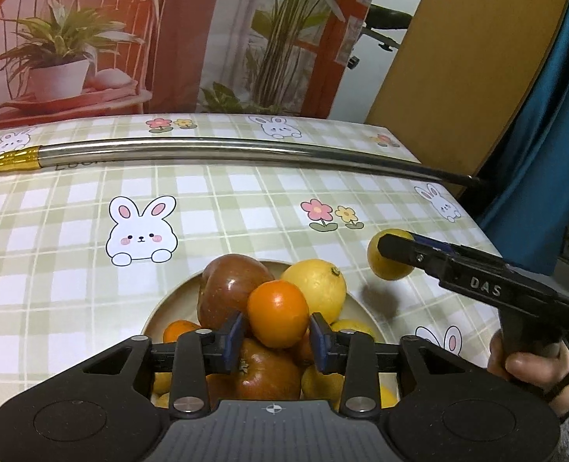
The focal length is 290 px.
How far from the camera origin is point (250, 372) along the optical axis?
0.142 metres

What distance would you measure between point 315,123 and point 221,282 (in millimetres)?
453

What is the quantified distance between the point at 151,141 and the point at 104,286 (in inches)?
7.54

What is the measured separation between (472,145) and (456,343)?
0.503m

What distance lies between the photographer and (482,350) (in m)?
0.267

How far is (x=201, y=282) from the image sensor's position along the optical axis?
0.692ft

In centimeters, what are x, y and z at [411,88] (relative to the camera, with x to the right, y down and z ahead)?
(29.3, -33.3, 57.0)

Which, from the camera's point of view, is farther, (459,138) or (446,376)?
(459,138)

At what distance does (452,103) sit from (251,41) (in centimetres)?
46.8

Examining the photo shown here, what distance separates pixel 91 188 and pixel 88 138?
0.119 m

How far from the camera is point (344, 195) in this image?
38.9 cm

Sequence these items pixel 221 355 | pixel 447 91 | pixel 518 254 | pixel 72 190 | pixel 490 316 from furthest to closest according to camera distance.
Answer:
pixel 447 91 > pixel 518 254 > pixel 490 316 > pixel 72 190 > pixel 221 355

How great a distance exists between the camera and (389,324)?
0.861ft

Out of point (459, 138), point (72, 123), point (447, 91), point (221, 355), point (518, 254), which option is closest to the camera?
point (221, 355)

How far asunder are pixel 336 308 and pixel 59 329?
0.214 m

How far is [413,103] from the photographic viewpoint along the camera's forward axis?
23.05 inches

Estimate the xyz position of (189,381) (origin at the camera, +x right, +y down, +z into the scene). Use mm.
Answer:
(-25, 40, 67)

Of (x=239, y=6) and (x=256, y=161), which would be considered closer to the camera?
(x=256, y=161)

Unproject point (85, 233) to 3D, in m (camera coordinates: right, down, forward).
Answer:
(-0.190, 0.000, 0.232)

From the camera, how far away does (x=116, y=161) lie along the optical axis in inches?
12.29

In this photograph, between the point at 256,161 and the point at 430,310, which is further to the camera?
the point at 256,161

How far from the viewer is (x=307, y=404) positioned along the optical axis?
5.8 centimetres

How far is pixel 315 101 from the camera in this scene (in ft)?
2.434
